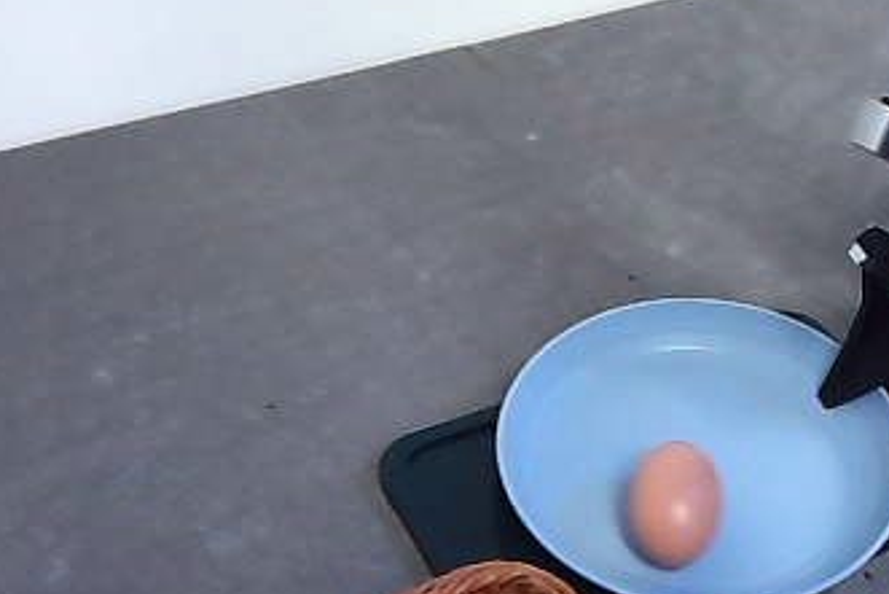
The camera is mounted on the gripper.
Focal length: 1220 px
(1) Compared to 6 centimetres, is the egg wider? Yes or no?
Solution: No
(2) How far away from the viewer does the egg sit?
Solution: 58.4 centimetres
